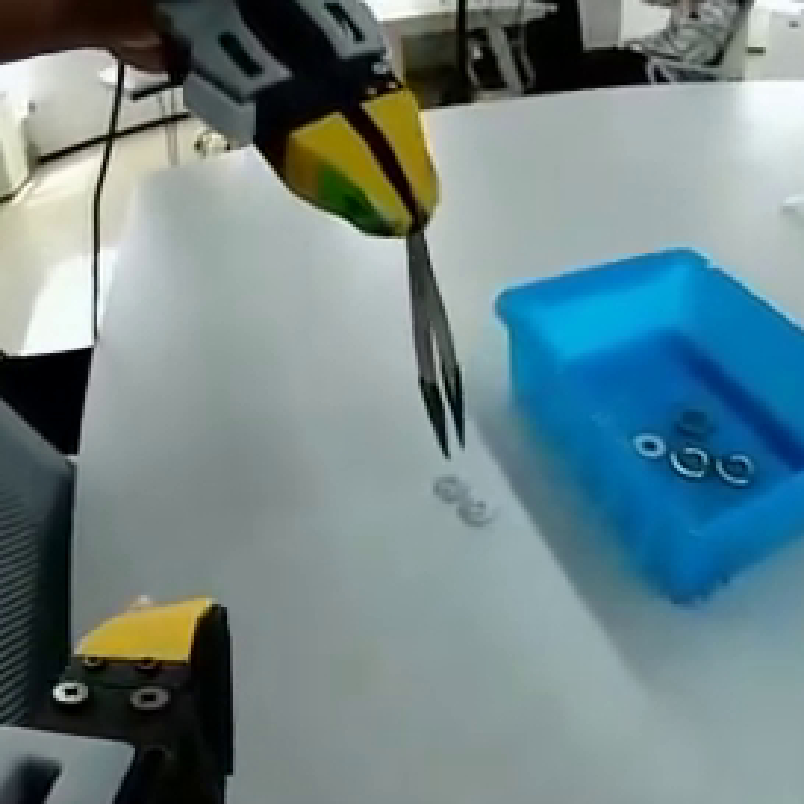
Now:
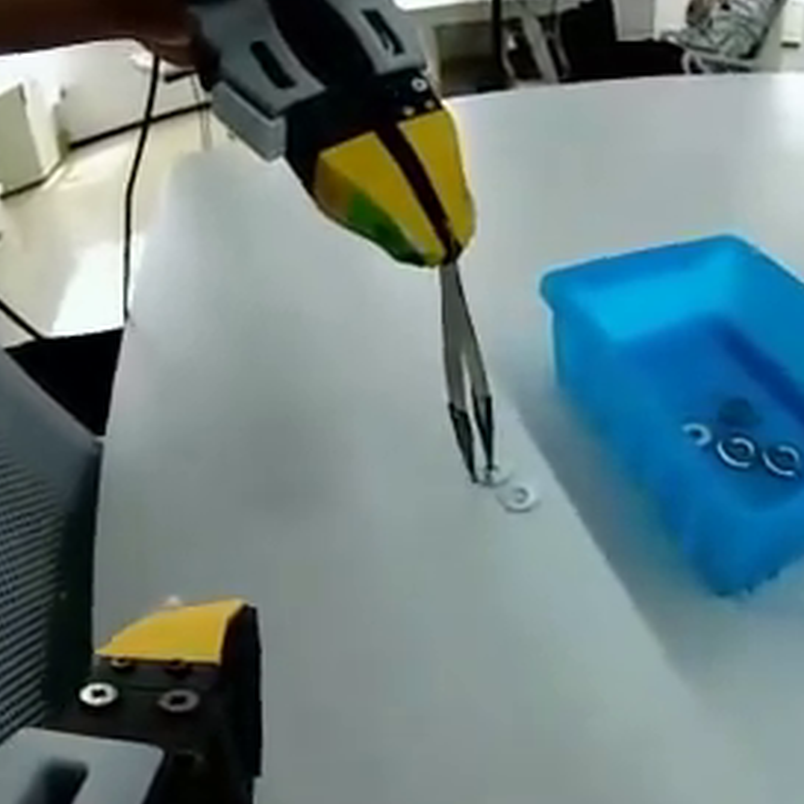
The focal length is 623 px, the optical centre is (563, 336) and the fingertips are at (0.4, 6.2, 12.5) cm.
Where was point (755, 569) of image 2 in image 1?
[708, 577]
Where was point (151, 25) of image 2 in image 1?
[121, 29]
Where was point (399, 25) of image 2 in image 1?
[359, 15]
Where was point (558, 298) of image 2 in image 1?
[513, 317]
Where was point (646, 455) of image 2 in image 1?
[600, 468]
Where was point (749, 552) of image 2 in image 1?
[702, 560]
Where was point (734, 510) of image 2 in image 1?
[688, 520]
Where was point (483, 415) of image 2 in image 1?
[453, 393]
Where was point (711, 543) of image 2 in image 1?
[665, 552]
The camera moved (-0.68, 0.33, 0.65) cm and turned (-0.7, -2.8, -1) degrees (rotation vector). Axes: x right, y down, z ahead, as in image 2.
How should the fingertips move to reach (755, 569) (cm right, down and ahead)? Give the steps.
Match in image 1: (708, 577)
Lens distortion: too large to triangulate
Depth ≈ 19.7 cm
Right of the camera ≈ 6.6 cm
Down from the camera ≈ 8.0 cm
Offset = (right, down, depth) - fingertips = (6.6, 8.0, 19.7) - (0.4, 6.2, 12.5) = (6.2, 1.8, 7.2) cm
Between the fingers? no
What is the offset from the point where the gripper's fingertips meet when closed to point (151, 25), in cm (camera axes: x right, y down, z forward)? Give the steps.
Match in image 1: (121, 29)
Lens distortion: too large to triangulate
Depth ≈ 18.1 cm
Right of the camera ≈ -16.0 cm
Down from the camera ≈ -12.2 cm
Offset = (right, down, depth) - fingertips = (-16.0, -12.2, 18.1) - (0.4, 6.2, 12.5) = (-16.4, -18.4, 5.6) cm
Between the fingers? no
